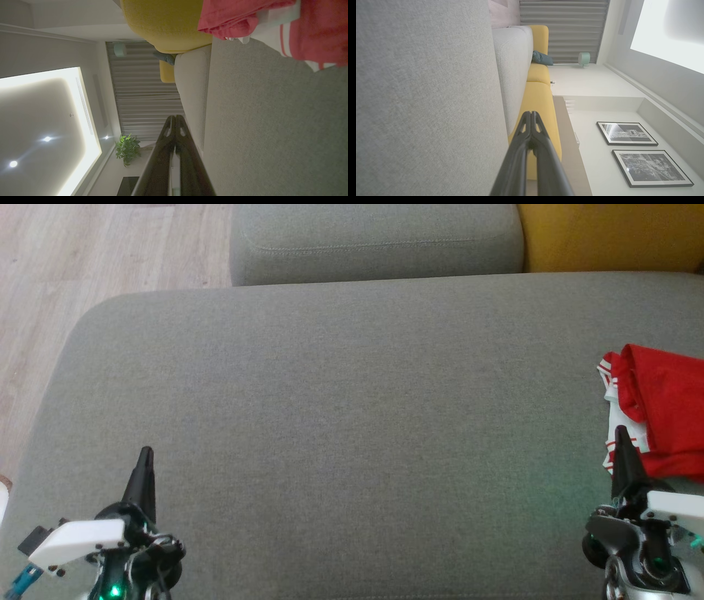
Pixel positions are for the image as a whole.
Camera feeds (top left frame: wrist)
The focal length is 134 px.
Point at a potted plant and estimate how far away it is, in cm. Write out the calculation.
Position in the image: (128, 148)
Opposite edges: (116, 157), (137, 140)
Size in pixels = √((137 - 116)² + (157 - 140)²) = 27 px
Actual size ≈ 68.0 cm
Depth = focal length × actual size / size in pixels = 134 × 68.0 / 27 = 337.5 cm
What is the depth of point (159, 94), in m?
3.905
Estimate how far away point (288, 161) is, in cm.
13.3
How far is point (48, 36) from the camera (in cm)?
193.5
